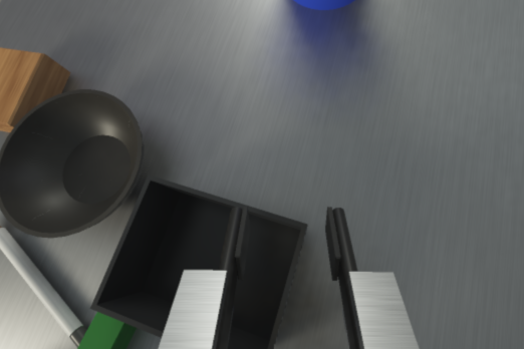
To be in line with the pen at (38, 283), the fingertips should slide 17 centimeters left.
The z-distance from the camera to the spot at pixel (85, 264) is 21 centimeters.
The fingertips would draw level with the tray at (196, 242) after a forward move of 3 centimeters.
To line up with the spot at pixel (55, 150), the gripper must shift left.
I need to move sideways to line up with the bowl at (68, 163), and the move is 17 centimeters left.
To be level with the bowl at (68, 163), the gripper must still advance 8 centimeters.
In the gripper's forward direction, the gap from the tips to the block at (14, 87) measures 10 centimeters.
